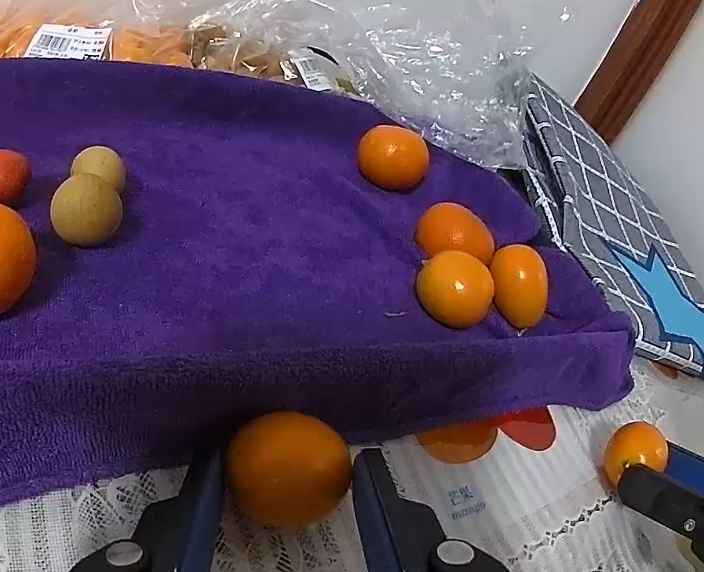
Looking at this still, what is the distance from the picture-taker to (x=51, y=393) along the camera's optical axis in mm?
87

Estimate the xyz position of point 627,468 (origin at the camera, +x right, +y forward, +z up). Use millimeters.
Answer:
(121, 173, -73)

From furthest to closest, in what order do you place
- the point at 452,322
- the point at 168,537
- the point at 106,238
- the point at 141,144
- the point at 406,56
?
the point at 406,56 > the point at 141,144 > the point at 452,322 > the point at 106,238 > the point at 168,537

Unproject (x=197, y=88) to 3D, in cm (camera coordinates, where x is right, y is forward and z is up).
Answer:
(-8.4, 25.1, 11.5)

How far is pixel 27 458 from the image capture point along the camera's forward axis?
3.54 inches

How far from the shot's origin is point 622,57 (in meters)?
0.55

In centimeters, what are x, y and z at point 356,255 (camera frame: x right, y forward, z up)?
(0.2, 22.6, 1.4)

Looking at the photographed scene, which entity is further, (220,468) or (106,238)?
(106,238)

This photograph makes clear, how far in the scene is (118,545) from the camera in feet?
0.23

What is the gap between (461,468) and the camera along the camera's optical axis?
16.6 centimetres

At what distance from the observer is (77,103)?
0.21 m

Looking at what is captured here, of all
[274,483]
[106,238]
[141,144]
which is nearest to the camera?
[274,483]

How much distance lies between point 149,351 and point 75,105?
161 mm

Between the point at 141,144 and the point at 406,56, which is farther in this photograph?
the point at 406,56

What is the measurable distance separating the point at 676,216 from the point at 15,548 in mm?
718

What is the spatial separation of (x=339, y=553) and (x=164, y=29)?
1.119 feet

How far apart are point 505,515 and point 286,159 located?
214mm

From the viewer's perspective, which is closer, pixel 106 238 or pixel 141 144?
pixel 106 238

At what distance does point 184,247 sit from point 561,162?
12.41 inches

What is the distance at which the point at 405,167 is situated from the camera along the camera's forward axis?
28.1 centimetres

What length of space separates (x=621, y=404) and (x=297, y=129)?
0.25 meters

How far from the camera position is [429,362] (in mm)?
143

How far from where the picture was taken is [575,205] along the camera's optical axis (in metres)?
0.36
